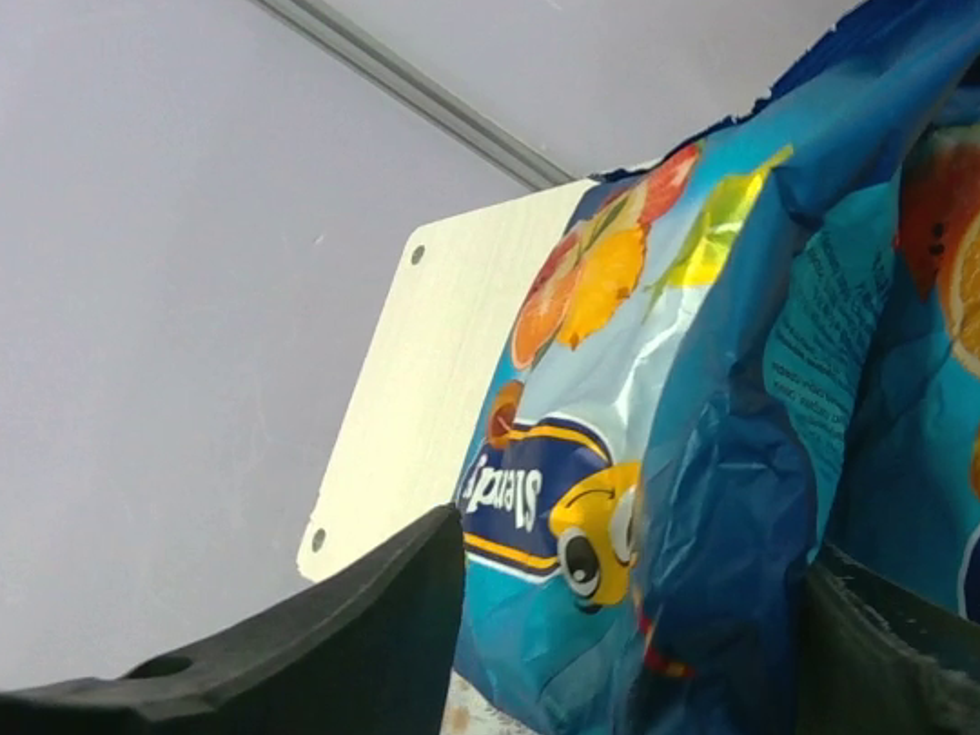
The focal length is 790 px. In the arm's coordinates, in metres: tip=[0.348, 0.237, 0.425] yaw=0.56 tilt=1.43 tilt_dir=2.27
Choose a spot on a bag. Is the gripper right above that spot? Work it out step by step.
Bag: at (694, 510)
Going straight down, the gripper lands at: (633, 531)
Offset right in the image ≈ 0.035 m
Offset up in the image ≈ -0.012 m (measured in the arm's xy plane; from this camera angle, the point appears above the landing spot)
Image right, in the arm's axes = (cos(yaw), sin(yaw)) = (cos(0.56), sin(0.56)) = (0.847, 0.531)
Image up, in the arm's axes = (-sin(yaw), cos(yaw)) = (-0.531, 0.847)
Move = offset right · image right + offset up · image up = 0.035 · (0.847, 0.531) + (-0.012) · (-0.531, 0.847) = (0.036, 0.008) m
Target = tip + move = (0.348, 0.237) + (0.036, 0.008) = (0.384, 0.245) m
Distance to move = √(0.036² + 0.008²) = 0.037 m
Lined up (within 0.02 m)? 0.037 ≥ 0.02, so no
